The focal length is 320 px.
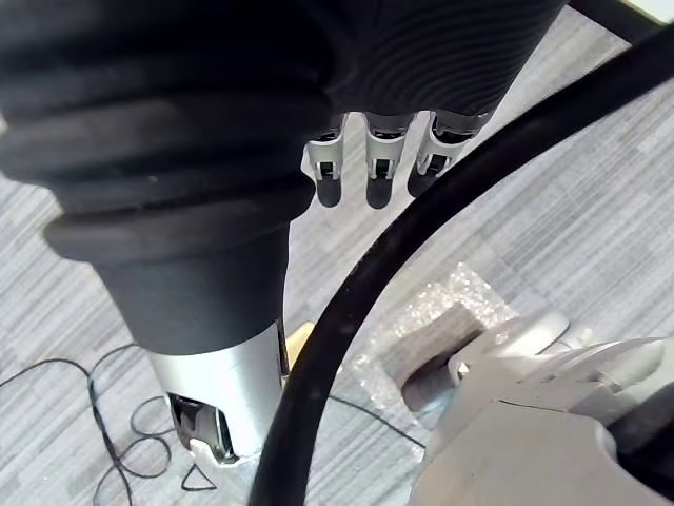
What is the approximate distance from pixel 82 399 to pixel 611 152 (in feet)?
3.89

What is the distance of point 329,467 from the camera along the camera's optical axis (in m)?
0.56

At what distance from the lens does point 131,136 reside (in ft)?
0.15

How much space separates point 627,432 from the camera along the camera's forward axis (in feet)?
0.61

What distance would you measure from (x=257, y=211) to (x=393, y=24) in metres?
0.04

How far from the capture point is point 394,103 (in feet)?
0.26

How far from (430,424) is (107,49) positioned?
60.7 cm

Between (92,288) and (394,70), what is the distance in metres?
0.90

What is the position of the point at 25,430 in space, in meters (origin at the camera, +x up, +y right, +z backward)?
(-0.382, -0.703, -0.733)

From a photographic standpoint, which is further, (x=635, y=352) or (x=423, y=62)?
(x=635, y=352)

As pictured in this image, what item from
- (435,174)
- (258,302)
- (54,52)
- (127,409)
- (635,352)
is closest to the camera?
(54,52)

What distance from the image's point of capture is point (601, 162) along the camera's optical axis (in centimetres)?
59.0

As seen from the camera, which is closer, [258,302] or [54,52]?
[54,52]

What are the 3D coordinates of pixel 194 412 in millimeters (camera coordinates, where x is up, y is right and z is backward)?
(-44, -40, -97)

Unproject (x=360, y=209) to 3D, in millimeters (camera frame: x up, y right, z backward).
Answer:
(111, 62, -624)

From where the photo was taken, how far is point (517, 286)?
1.925ft

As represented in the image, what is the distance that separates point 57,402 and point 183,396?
894 millimetres

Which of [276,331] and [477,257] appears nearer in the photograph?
[276,331]

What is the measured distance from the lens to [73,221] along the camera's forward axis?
5.3 centimetres

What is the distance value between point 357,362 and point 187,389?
513 millimetres

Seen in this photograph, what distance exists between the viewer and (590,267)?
0.57 meters

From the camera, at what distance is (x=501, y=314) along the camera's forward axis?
1.911 feet

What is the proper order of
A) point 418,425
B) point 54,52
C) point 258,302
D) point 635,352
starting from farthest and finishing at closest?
point 418,425 > point 635,352 > point 258,302 > point 54,52
